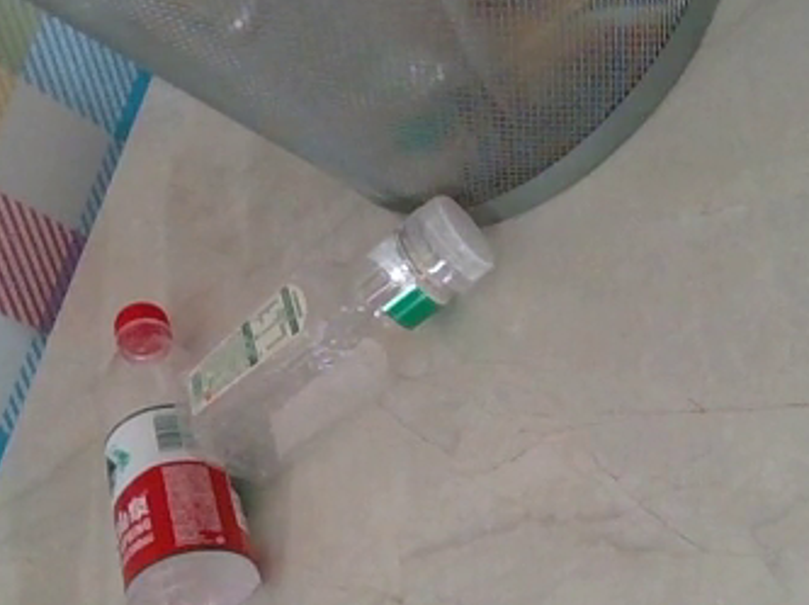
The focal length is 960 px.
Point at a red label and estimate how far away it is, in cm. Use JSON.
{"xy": [178, 506], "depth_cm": 44.1}
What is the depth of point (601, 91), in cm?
37.7
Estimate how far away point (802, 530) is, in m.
0.302
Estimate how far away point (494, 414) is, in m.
0.403
